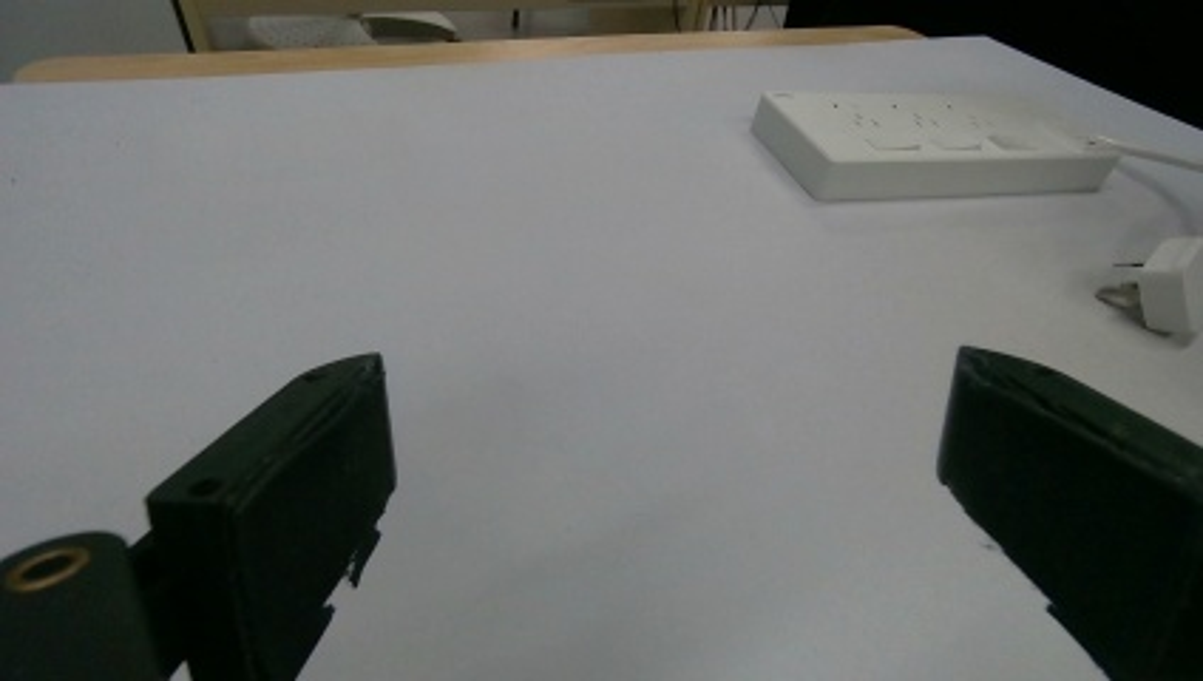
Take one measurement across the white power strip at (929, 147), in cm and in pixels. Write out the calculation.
True size ~ 22.0 cm
Edge pixels: (767, 145), (1115, 151)
Size in the image = sqrt((1115 - 767)**2 + (151 - 145)**2) = 348 px
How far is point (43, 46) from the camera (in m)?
1.05
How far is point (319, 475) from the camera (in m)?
0.07
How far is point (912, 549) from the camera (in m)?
0.18
